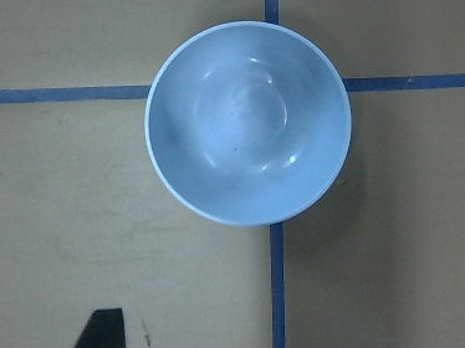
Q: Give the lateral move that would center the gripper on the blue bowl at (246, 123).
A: Left 18 mm
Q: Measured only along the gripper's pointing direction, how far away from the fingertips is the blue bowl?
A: About 274 mm
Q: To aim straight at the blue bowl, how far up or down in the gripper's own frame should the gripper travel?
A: Up 17 mm
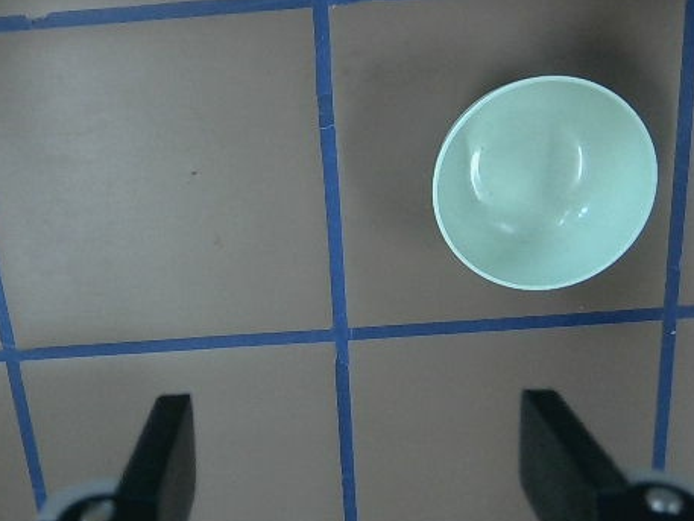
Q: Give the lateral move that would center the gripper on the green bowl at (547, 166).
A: Right 150 mm
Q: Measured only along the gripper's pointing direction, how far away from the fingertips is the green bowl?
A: About 315 mm
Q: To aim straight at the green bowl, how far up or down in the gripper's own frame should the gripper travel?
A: Up 24 mm
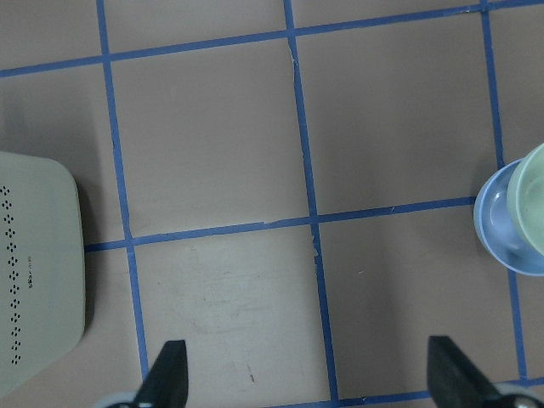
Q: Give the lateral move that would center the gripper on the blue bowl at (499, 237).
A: Right 244 mm
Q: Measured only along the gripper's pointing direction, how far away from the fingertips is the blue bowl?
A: About 295 mm
